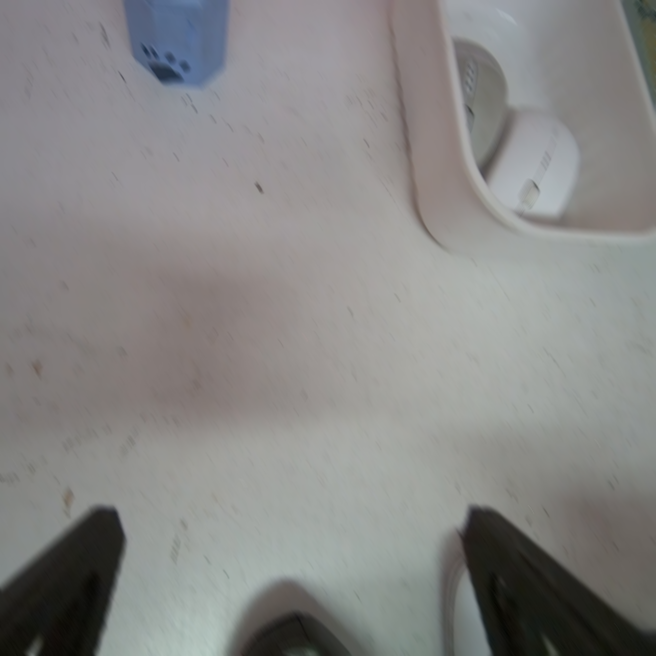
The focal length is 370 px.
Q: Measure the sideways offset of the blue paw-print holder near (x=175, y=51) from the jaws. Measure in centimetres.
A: Maybe 7 cm left.
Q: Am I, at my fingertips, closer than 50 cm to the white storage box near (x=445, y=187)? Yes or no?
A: yes
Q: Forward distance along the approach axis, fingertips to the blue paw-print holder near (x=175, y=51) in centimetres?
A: I'd say 20 cm.
